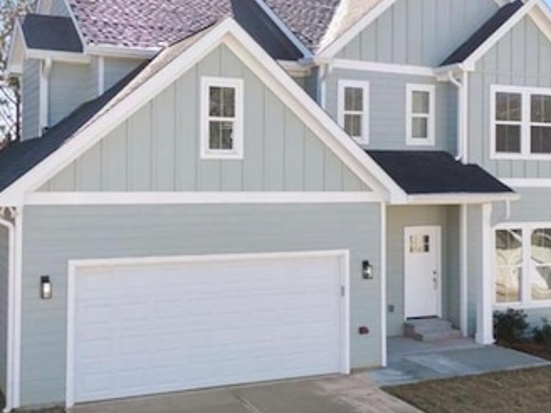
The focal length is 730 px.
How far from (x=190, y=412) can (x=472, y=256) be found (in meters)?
7.41

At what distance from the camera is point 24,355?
9943mm

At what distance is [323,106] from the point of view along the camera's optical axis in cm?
1462

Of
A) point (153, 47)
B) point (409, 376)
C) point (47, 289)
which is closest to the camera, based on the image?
point (47, 289)

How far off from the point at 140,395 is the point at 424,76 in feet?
29.6

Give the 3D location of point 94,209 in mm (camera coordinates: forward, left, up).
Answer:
(10298, 2546, -32)

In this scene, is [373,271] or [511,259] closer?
[373,271]

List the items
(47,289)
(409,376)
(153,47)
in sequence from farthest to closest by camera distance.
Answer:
(153,47) → (409,376) → (47,289)

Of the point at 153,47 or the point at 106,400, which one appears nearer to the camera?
the point at 106,400

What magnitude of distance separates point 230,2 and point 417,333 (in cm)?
861

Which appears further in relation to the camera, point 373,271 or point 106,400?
point 373,271

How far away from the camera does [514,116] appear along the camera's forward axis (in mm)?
15958

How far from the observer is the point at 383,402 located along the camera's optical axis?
10.7 m

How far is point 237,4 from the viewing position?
17018 millimetres

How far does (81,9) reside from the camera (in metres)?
14.7

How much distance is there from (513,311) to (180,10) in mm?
9661

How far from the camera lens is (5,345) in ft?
34.0

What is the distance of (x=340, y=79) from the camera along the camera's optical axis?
14818 mm

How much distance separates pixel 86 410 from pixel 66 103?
6830 millimetres

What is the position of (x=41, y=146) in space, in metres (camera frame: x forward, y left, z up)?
(11.75, 3.78, 0.97)

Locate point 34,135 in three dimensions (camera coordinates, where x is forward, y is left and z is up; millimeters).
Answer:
(14863, 4918, 1462)

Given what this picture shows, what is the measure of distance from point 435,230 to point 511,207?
5.75 feet

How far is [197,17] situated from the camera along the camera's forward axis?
1570 centimetres
